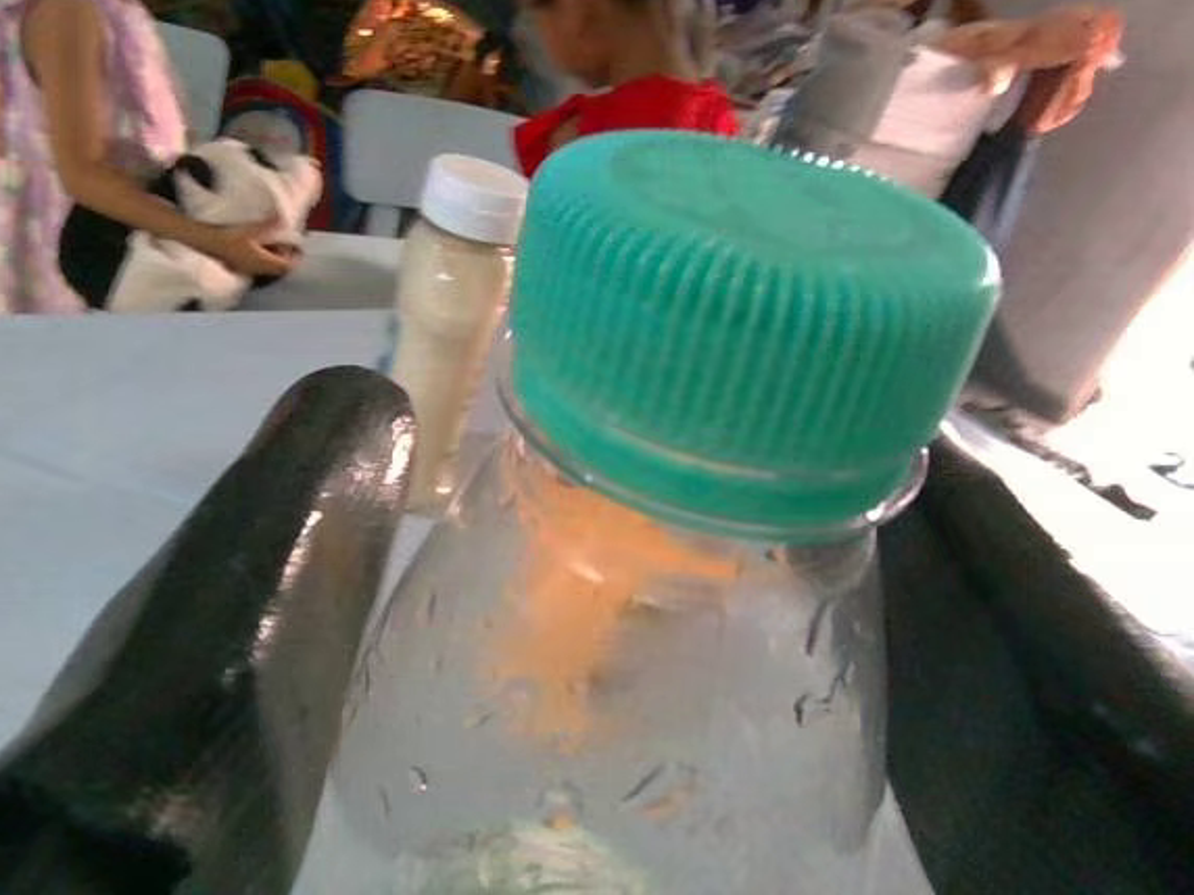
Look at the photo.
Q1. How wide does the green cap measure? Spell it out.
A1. Three centimetres

